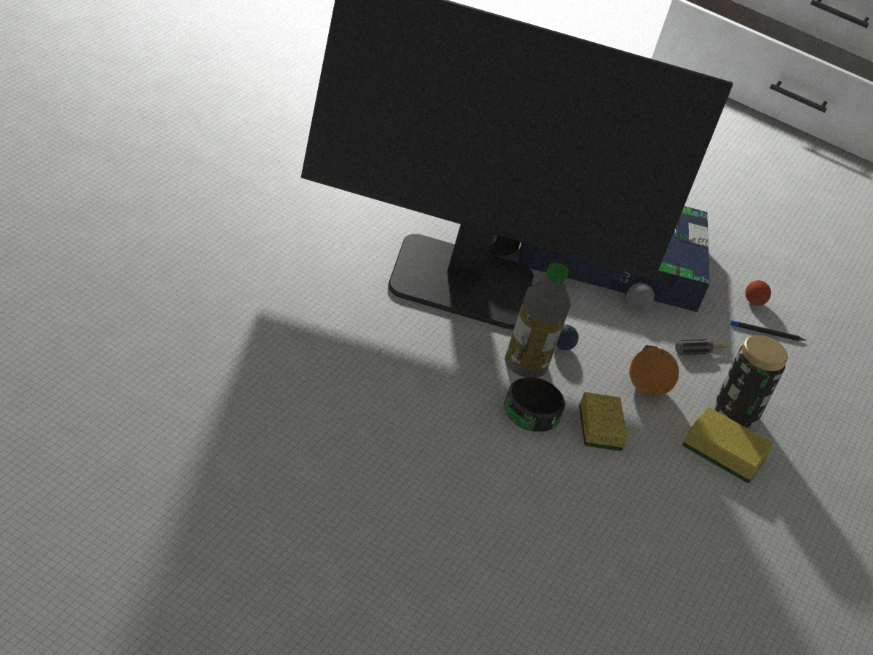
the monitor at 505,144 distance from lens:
7 feet
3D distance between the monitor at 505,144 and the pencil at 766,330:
2 feet
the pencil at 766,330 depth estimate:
8 feet
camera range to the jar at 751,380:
7 feet
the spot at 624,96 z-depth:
7 feet
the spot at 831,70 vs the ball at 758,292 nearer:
the ball at 758,292
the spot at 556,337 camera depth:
7 feet
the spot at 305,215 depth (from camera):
8 feet
